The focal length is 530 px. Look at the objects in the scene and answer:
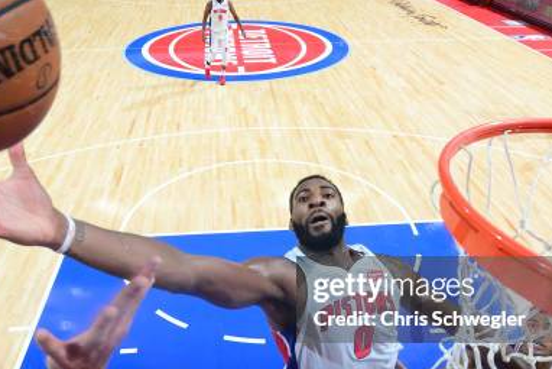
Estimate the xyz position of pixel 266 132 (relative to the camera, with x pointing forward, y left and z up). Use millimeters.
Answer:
(6334, 120, 609)

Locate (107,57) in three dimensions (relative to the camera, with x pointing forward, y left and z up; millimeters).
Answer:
(9039, 2909, 2198)

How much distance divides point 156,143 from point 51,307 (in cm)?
271

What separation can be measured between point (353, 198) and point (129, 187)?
2137 mm

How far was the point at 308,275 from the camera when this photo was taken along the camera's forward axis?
2.04 meters

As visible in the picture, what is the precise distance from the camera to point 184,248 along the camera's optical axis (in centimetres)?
424

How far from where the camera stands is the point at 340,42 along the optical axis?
10.1 meters

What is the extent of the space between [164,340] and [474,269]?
6.83 feet

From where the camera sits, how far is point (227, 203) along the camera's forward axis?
4.93m

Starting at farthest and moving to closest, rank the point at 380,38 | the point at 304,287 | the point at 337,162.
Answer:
the point at 380,38
the point at 337,162
the point at 304,287

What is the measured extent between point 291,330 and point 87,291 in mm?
2270

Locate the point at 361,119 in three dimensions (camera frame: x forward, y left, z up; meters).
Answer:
(6.78, -1.04, 0.80)

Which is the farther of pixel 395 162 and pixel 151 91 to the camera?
pixel 151 91

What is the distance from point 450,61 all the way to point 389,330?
7.83 meters

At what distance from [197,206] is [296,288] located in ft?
9.70

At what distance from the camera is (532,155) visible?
19.2 feet

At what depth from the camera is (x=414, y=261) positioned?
3876 millimetres

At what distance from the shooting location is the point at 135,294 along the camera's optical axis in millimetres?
1137

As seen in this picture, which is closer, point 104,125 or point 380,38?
point 104,125

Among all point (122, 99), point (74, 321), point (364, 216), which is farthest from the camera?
point (122, 99)

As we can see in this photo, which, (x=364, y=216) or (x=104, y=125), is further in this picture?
(x=104, y=125)

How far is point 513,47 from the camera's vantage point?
10.0 metres

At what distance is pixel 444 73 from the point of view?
8.57 metres
